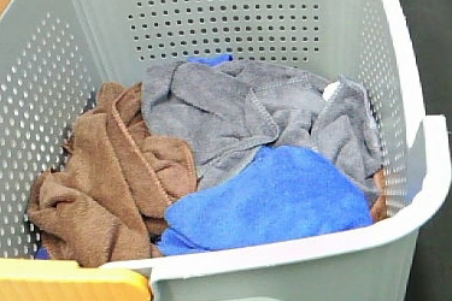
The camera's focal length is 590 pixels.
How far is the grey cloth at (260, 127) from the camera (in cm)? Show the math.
Actual span: about 18.5 cm
Endpoints: (144, 117), (378, 138)
Span in pixels = sqrt((378 - 144)^2 + (138 - 117)^2) = 235 px
Depth = focal length * actual span / span in pixels = 590 * 18.5 / 235 = 46.4 cm
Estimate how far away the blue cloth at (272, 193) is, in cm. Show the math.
Actual span: about 13.5 cm
Endpoints: (167, 211), (351, 180)
Span in pixels = sqrt((351 - 167)^2 + (211 - 180)^2) = 187 px
Depth = focal length * actual span / span in pixels = 590 * 13.5 / 187 = 42.6 cm
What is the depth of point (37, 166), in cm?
43.3
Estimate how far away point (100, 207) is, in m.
0.40
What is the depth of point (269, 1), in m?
0.52
